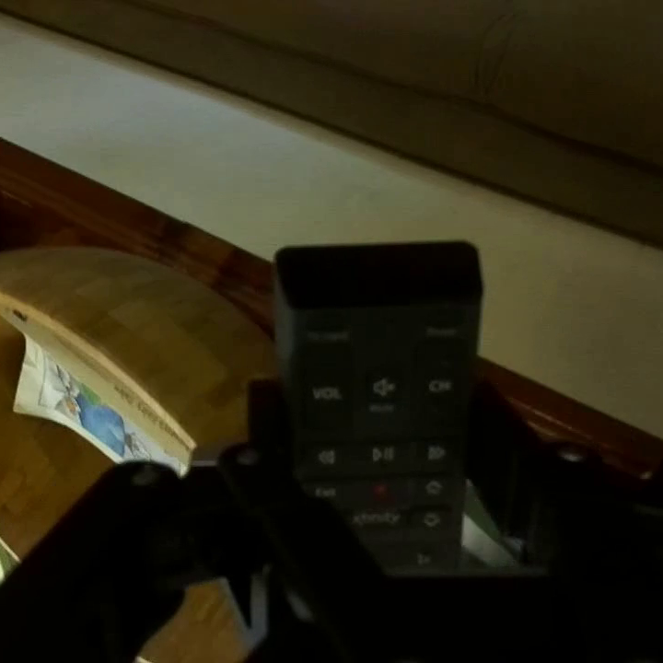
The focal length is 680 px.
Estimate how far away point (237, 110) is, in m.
0.726
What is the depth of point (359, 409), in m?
0.153
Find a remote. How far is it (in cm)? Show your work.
Location: (382, 368)
Edge pixels: (288, 407), (469, 405)
Apparent span = √((469 - 288)² + (407 - 405)²) = 181 px
True span ≈ 4.1 cm
Distance from the camera = focal length · true span / apparent span = 680 · 4.1 / 181 = 15.4 cm
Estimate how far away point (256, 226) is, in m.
0.561
